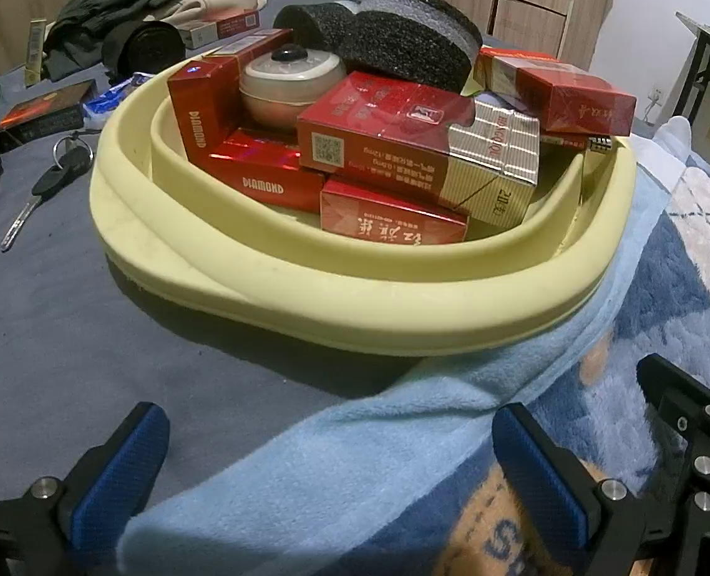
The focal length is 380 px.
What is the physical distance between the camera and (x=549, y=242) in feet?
0.406

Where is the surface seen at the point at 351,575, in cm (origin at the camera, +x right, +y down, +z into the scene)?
(0.1, 6.9, 7.4)

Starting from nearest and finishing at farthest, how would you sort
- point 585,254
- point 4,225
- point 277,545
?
point 277,545
point 585,254
point 4,225

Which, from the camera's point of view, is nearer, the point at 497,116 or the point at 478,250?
the point at 478,250

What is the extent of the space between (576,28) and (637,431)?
1.891 meters

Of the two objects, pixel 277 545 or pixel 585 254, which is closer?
pixel 277 545

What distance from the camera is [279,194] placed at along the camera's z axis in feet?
0.491

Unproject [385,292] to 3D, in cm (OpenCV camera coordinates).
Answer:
(0.7, 0.1, 8.9)

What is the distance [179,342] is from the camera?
4.63 inches

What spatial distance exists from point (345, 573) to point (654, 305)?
160 millimetres

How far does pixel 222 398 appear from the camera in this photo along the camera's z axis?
107 mm

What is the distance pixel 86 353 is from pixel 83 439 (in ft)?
0.107

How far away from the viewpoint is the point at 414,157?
0.390ft

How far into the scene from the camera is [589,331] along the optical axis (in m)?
0.114

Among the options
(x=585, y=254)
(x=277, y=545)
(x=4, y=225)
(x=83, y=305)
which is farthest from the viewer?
(x=4, y=225)

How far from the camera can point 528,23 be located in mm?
1305

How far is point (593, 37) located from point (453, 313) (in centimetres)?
212.2

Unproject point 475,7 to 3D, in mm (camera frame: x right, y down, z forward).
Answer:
(597, -1325, 1417)

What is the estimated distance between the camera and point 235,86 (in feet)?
0.478

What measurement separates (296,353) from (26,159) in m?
0.252

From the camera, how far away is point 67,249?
14.1 centimetres

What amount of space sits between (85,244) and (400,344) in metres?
0.145

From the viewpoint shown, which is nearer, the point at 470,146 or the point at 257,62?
the point at 470,146
